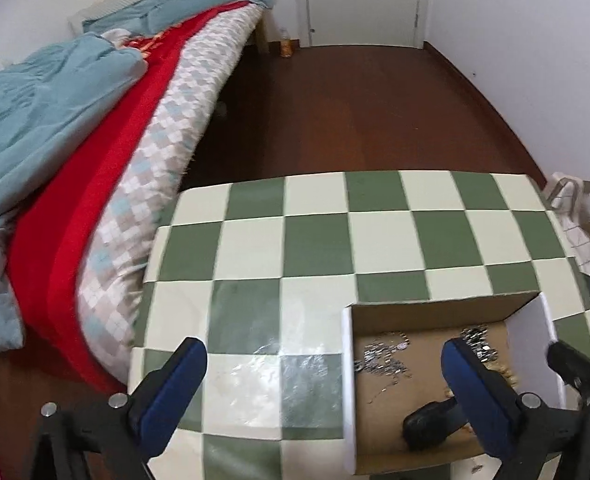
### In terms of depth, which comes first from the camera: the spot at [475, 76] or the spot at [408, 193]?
It looks like the spot at [408, 193] is nearer.

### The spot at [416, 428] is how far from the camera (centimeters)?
Somewhere near 16.8cm.

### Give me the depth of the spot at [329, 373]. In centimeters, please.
Estimated at 23.0cm.

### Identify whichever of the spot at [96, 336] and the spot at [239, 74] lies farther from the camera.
Probably the spot at [239, 74].

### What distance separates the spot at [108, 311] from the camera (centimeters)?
About 28.4cm from the camera.

